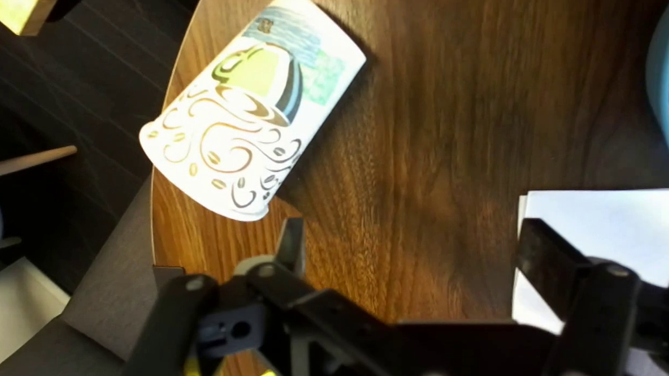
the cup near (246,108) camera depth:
215 millimeters
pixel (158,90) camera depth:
1369 millimeters
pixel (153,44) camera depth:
1319 millimeters
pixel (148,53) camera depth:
1330 millimeters
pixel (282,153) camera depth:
227 millimeters
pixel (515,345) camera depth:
88 millimeters
